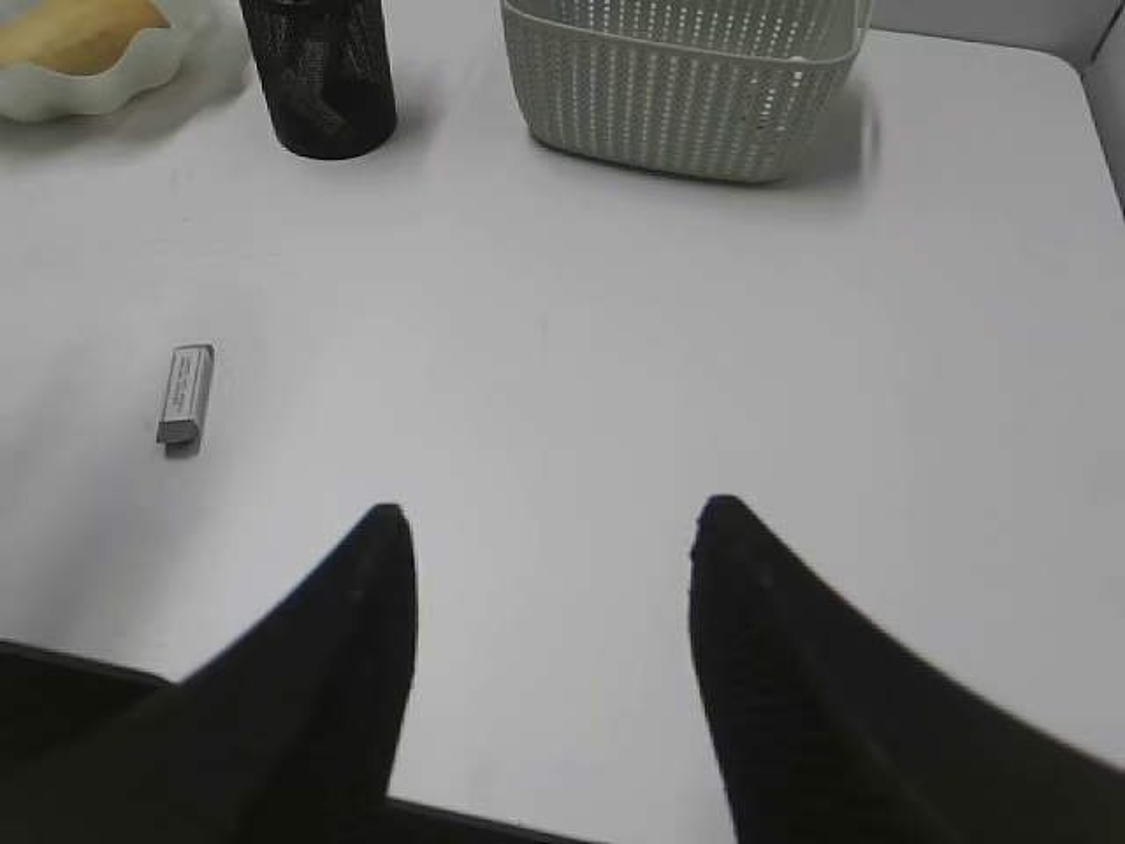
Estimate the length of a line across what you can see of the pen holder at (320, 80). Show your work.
Physical span ≈ 7.1 cm
Edge pixels: (263, 84), (388, 67)
Span in pixels = √((388 − 263)² + (84 − 67)²) = 126 px
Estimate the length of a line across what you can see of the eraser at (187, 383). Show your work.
Physical span ≈ 5.5 cm
Edge pixels: (175, 455), (195, 344)
Span in pixels = √((195 − 175)² + (455 − 344)²) = 113 px
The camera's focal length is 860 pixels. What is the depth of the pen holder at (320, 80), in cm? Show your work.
Depth = focal length × physical span / span in pixels = 860 × 7.1 / 126 = 48.5 cm
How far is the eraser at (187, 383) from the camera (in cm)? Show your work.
Depth = focal length × physical span / span in pixels = 860 × 5.5 / 113 = 41.9 cm
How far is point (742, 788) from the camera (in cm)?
9.9
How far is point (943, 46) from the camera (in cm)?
61.2
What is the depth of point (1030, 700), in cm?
32.9
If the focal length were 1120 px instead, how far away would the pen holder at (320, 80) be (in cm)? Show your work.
Depth = focal length × physical span / span in pixels = 1120 × 7.1 / 126 = 63.1 cm
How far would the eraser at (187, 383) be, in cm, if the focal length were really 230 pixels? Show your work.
Depth = focal length × physical span / span in pixels = 230 × 5.5 / 113 = 11.2 cm
